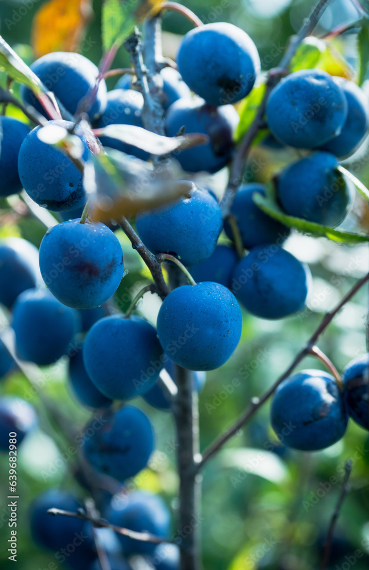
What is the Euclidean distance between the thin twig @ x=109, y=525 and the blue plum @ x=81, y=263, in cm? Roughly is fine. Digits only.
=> 6
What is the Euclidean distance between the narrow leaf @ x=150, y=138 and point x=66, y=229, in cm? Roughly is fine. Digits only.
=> 2
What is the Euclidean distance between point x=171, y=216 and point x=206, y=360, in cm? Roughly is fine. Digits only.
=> 3
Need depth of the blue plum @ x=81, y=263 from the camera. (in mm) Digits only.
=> 124
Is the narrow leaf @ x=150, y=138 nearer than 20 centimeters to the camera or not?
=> Yep.
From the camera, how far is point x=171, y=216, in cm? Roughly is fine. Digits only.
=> 14
